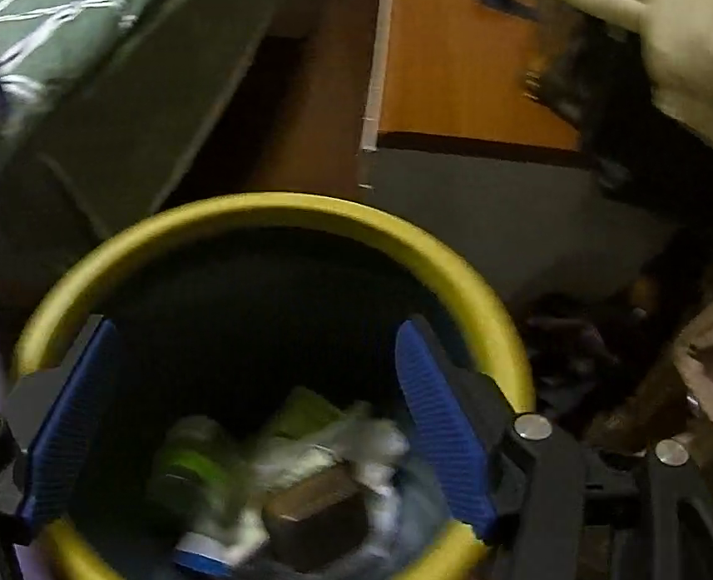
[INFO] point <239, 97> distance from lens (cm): 161.8
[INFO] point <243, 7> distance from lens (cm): 123.8
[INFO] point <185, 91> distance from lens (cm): 98.1
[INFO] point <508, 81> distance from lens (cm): 60.0
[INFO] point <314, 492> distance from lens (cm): 29.4
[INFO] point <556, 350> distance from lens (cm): 68.2
